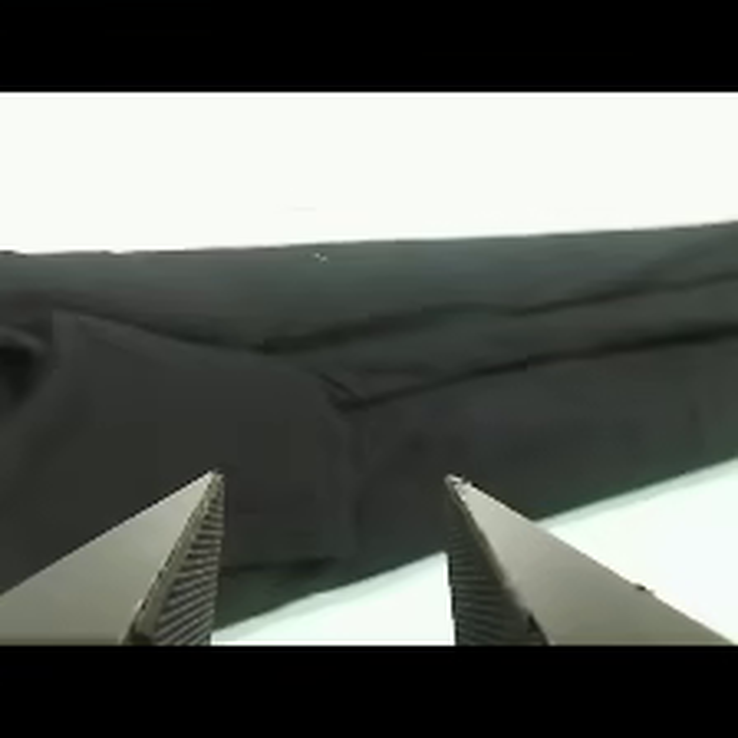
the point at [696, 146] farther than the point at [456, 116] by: 8.4 cm
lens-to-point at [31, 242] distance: 36.2 cm
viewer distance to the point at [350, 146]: 43.9 cm
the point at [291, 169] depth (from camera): 42.3 cm
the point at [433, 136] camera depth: 46.3 cm
